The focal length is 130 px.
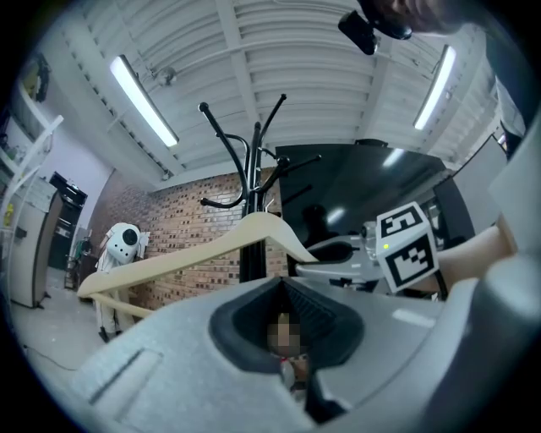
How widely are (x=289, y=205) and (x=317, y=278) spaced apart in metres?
0.25

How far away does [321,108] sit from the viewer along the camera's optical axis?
3.850ft

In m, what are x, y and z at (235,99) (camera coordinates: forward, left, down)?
(1.060, 0.420, -1.257)

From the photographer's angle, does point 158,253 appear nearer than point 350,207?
No

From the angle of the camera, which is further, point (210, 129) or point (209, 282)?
point (210, 129)

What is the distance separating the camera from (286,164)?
0.20 metres

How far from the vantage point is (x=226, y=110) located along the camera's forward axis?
1156 mm

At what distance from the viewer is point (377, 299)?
0.178 feet

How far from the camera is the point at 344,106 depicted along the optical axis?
1112 mm

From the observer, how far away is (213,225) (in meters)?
1.25

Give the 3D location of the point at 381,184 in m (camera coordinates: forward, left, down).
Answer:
(0.374, -0.387, -0.112)

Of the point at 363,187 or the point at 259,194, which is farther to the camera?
the point at 363,187

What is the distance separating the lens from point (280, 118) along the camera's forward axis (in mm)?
1303

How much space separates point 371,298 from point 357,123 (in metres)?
2.06

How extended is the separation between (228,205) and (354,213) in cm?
35.3

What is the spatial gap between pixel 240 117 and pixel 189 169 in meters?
1.25

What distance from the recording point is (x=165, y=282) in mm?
1031

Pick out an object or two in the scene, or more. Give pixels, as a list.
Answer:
- hanger [194, 250]
